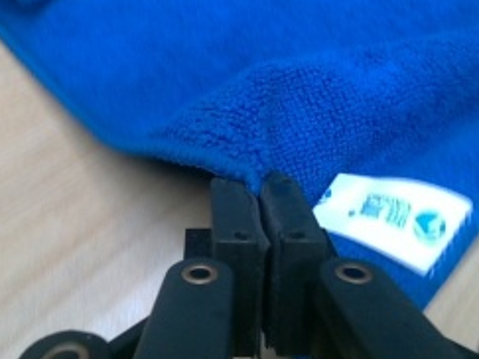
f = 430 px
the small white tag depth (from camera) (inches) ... 4
